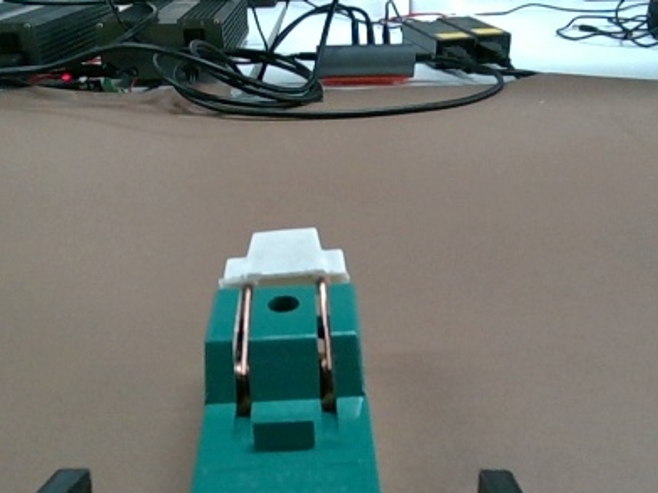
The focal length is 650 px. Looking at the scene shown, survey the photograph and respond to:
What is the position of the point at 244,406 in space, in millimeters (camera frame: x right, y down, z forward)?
(-22, 42, 170)

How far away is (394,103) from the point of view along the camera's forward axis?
53.5 cm

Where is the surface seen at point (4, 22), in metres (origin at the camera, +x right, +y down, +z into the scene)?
(-0.313, -0.216, 0.637)

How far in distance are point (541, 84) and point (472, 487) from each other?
18.39 inches

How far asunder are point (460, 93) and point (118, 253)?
0.346 m

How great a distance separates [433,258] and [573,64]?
475 millimetres

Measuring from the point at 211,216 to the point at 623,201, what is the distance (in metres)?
0.226

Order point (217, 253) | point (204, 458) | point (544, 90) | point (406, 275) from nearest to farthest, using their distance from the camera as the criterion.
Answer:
point (204, 458) < point (406, 275) < point (217, 253) < point (544, 90)

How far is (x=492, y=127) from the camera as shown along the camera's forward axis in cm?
47.8

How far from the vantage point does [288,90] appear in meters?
0.540

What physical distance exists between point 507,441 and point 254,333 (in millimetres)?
89

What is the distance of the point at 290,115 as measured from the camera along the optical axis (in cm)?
50.6

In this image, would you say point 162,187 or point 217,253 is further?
point 162,187

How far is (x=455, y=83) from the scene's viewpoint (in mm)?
605

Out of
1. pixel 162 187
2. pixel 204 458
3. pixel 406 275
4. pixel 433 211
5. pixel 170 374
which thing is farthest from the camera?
pixel 162 187

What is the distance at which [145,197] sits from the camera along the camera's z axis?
38.0 cm

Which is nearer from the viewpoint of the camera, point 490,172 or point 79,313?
point 79,313

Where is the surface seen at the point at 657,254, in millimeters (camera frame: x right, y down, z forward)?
(153, 4, 301)

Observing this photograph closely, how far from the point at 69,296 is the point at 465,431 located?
0.179 m

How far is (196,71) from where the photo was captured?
1.947 ft

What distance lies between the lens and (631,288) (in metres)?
0.276

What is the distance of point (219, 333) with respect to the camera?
0.171 m

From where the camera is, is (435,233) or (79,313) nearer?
(79,313)
